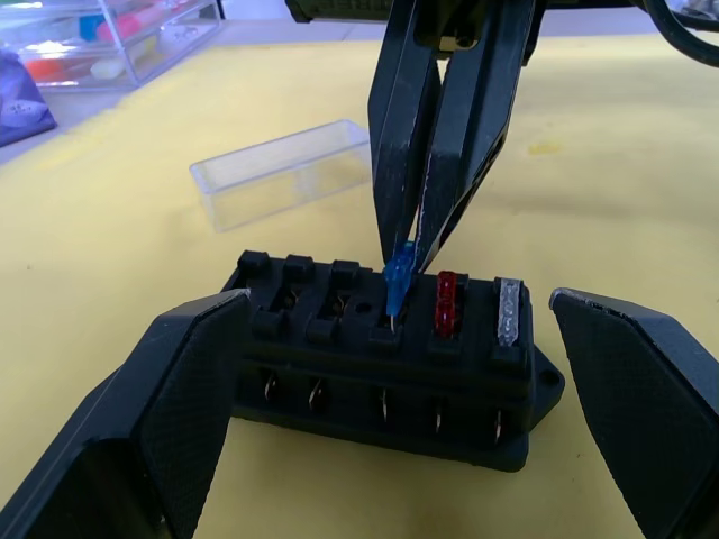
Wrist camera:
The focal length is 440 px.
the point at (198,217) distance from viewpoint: 22.1 cm
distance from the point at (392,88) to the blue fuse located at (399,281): 4.8 cm
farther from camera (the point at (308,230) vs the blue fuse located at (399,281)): the point at (308,230)
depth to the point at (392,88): 10.5 cm
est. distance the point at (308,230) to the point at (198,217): 6.0 cm
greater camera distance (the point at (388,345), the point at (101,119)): the point at (101,119)
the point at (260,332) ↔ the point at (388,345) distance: 3.5 cm
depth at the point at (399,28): 10.8 cm
